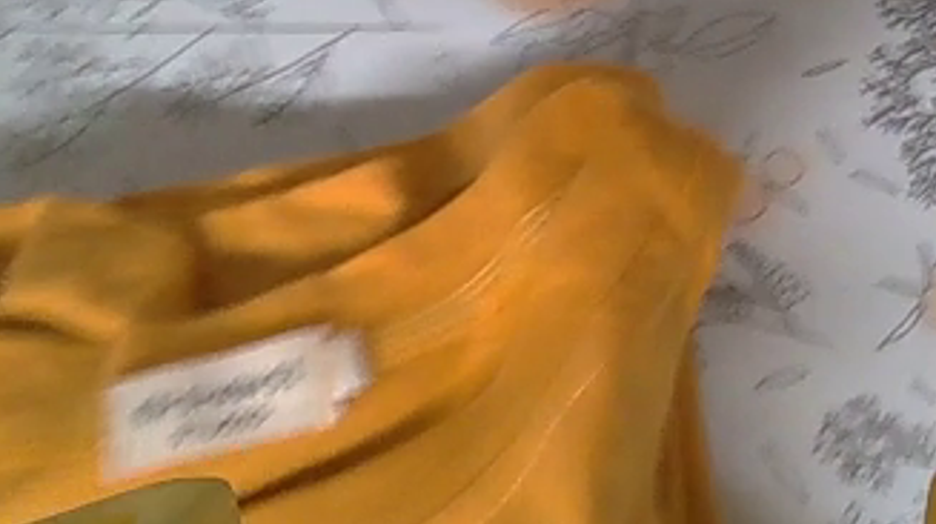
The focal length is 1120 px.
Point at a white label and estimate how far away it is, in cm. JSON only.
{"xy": [290, 385], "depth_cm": 19.4}
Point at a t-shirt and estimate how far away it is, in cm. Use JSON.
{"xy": [450, 413], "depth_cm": 19.1}
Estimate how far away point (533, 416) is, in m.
0.178
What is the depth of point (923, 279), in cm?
22.8
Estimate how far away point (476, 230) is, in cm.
20.1
